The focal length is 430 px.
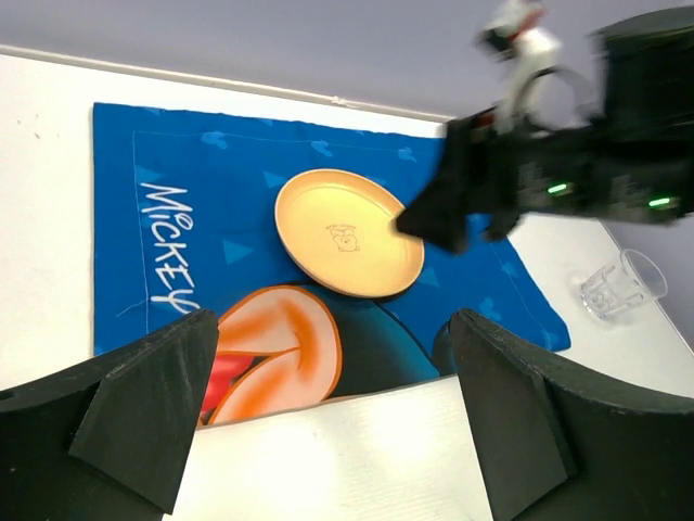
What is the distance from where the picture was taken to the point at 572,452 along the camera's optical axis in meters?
0.069

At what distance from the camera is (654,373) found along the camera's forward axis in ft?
2.067

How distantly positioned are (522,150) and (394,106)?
0.542 metres

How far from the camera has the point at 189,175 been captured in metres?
0.508

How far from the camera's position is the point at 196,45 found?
23.53 inches

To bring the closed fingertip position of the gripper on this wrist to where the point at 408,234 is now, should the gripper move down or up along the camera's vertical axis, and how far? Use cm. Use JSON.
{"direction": "up", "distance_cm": 4.3}

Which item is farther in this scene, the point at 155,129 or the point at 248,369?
the point at 155,129

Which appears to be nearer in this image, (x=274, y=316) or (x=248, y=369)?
(x=248, y=369)

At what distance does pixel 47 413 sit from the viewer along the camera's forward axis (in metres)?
0.067

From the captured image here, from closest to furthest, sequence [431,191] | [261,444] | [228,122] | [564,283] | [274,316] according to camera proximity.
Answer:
[431,191]
[261,444]
[274,316]
[228,122]
[564,283]

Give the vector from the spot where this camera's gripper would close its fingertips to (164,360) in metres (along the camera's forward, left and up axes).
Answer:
(-0.042, 0.042, -0.008)

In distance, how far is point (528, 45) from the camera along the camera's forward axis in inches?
10.63

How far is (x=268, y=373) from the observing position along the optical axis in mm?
412

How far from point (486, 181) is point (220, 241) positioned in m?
0.299

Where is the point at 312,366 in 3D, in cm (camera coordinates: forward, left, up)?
(43.4, 3.8, -10.2)

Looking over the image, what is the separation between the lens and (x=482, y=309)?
1.857 ft

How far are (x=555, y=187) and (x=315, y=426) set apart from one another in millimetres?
293

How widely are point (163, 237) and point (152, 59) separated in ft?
1.027

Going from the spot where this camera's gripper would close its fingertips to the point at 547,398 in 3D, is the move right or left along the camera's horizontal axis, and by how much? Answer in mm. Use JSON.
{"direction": "right", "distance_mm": 42}

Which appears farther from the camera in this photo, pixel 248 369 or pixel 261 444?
pixel 248 369

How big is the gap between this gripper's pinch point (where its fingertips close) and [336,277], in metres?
0.350

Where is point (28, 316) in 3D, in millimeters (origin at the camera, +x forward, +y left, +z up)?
(363, 278, -43)

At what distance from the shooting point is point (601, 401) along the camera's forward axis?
0.065 meters

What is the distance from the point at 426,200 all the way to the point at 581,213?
0.110m

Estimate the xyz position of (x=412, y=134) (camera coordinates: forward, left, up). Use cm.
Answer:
(74.5, -11.0, 23.3)

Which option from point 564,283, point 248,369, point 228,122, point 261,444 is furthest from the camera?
point 564,283

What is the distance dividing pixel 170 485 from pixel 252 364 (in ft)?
1.005
